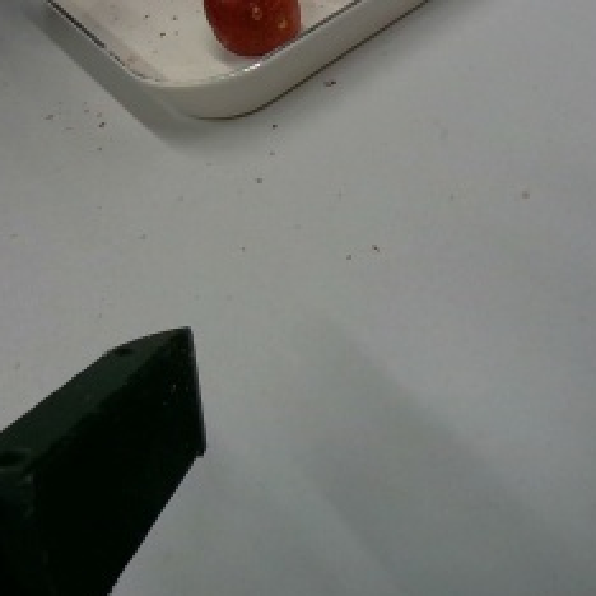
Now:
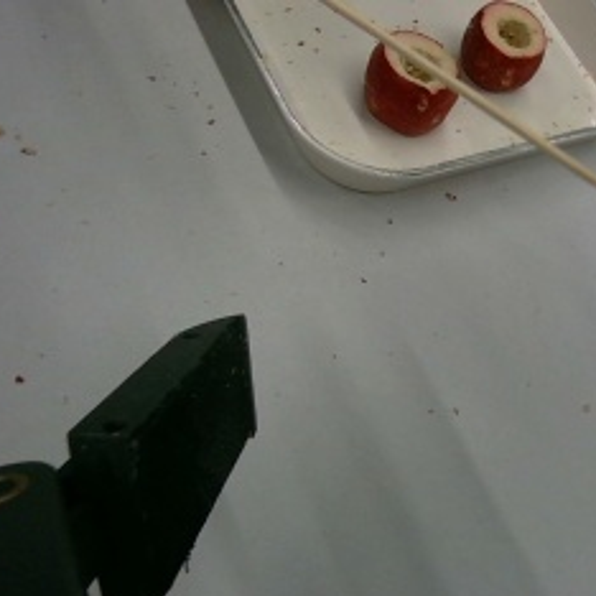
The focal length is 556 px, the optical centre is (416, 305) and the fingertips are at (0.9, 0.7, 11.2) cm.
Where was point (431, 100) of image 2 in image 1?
[262, 5]
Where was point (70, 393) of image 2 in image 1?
[21, 359]
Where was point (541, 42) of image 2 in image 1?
out of view
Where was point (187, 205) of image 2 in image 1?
[93, 190]
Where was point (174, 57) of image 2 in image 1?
[65, 95]
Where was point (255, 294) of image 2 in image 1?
[162, 228]
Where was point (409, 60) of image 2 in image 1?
out of view
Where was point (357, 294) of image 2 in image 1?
[256, 193]
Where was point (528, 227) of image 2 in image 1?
[417, 74]
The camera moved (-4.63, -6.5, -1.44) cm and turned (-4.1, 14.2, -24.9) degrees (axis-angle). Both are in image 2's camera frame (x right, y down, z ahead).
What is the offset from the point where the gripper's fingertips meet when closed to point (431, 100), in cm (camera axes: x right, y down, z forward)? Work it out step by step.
Same point in image 1: (262, 5)
Lens distortion: small
Corrected for the turn = (262, 5) rotated by (4.1, -14.2, 24.9) degrees = (268, -147)
Shift in y = -147 - 100 = -247 px
Pixels from centre = -147 - 305 = -452 px
Depth = (focal length × move down - pixels from centre × move ahead) / shift = (556 × (-6.5) - (-452) × (-1.44)) / (-247) = (-3614 - 650.88) / (-247) = -4264.88 / (-247) = 17.3 cm
Right of the camera = (x - centre x) × depth / focal length = (431 - 416) × 17.3 / 556 = 0.5 cm
Down from the camera = (y - centre y) × depth / focal length = (100 - 305) × 17.3 / 556 = -6.4 cm
Offset = (right, down, depth) - fingertips = (0.5, -6.4, 17.3) - (0.9, 0.7, 11.2) = (-0.4, -7.1, 6.1) cm
Would closing now pinch that exact spot? no
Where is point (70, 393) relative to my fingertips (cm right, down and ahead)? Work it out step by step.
Same point in image 1: (21, 359)
Lens distortion: small
Corrected for the turn = (21, 359) rotated by (4.1, -14.2, 24.9) degrees = (-209, 78)
Shift in y = 78 - 393 = -315 px
Pixels from centre = 78 - 305 = -227 px
Depth = (focal length × move down - pixels from centre × move ahead) / shift = (556 × (-6.5) - (-227) × (-1.44)) / (-315) = (-3614 - 326.88) / (-315) = -3940.88 / (-315) = 12.5 cm
Right of the camera = (x - centre x) × depth / focal length = (70 - 416) × 12.5 / 556 = -7.8 cm
Down from the camera = (y - centre y) × depth / focal length = (393 - 305) × 12.5 / 556 = 2.0 cm
Offset = (right, down, depth) - fingertips = (-7.8, 2.0, 12.5) - (0.9, 0.7, 11.2) = (-8.7, 1.3, 1.3) cm
Would closing now pinch that exact spot? no
